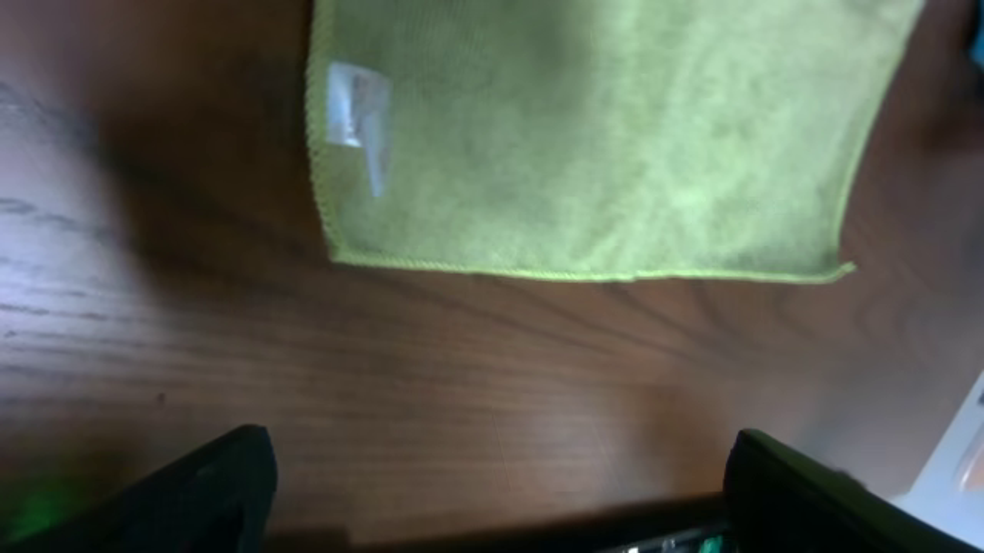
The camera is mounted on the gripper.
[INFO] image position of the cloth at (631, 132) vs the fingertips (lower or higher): higher
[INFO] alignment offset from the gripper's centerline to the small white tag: 1.5 inches to the left, 2.3 inches up
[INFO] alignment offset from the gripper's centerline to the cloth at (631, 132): 2.2 inches to the right, 1.4 inches up
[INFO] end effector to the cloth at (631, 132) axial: 5.3 inches
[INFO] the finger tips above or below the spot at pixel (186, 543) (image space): above
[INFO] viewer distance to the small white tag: 5.5 inches
